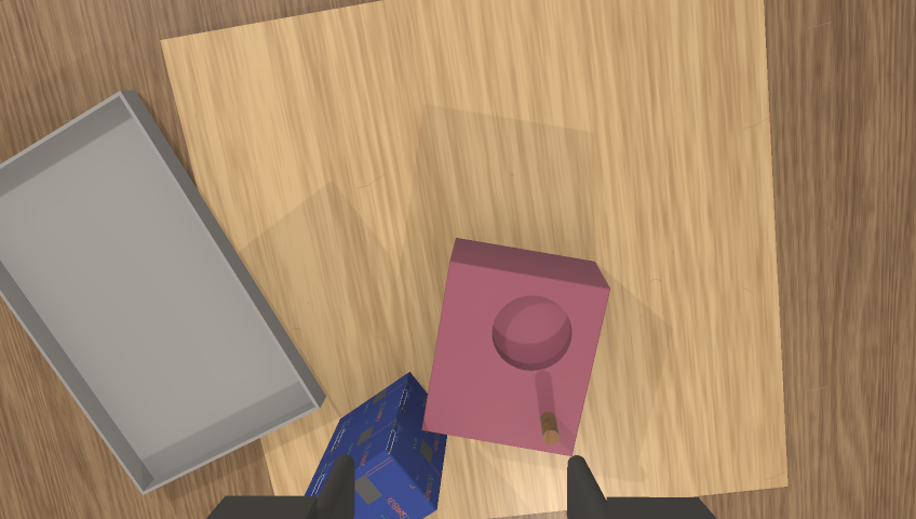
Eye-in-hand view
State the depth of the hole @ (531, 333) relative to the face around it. 1 cm
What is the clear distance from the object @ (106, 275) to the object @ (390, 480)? 2 cm
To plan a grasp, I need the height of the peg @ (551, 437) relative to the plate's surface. 2 cm
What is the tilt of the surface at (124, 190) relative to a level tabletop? 0°
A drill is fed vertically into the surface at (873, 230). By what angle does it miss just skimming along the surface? 90°
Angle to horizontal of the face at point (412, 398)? 90°
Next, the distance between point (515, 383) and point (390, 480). 9 cm
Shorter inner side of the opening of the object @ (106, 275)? 14 cm
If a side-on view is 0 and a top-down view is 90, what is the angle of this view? 75°
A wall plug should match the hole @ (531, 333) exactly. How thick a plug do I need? 4 cm
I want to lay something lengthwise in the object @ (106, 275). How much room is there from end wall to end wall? 23 cm
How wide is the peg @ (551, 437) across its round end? 1 cm
